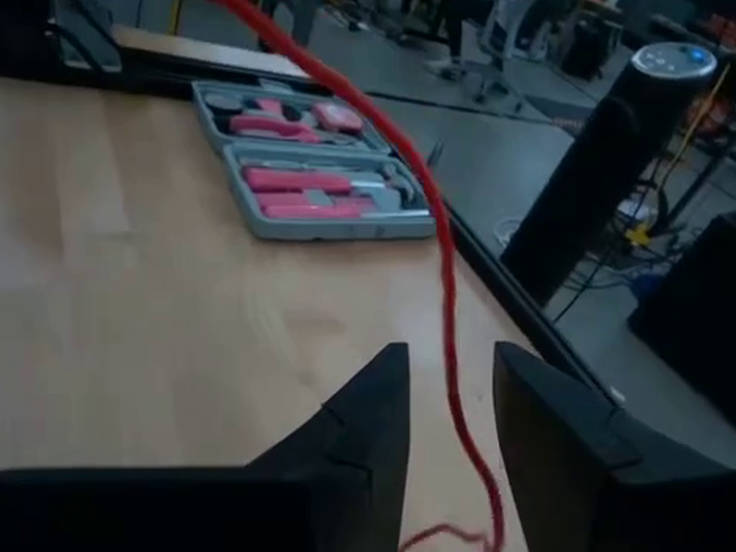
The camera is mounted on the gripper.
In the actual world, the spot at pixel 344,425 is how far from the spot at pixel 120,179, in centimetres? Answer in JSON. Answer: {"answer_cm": 42.9}
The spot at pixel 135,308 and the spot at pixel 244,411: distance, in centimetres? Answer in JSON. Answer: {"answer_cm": 10.2}
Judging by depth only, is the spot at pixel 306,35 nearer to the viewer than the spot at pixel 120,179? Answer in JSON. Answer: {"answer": false}
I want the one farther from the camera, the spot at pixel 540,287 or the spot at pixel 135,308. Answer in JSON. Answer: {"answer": "spot at pixel 540,287"}
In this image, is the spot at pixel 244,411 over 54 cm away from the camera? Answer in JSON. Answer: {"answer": false}
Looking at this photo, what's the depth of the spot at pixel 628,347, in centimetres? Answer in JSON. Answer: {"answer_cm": 192.2}
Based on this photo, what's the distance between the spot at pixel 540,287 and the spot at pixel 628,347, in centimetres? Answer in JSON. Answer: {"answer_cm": 113.7}
